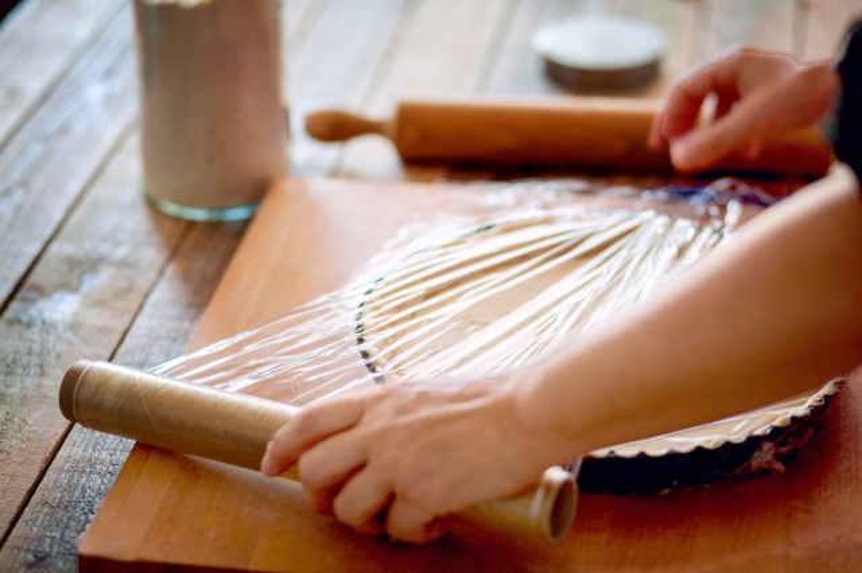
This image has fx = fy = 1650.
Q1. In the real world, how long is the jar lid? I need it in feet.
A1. The maximum extent of the jar lid is roughly 0.3 feet.

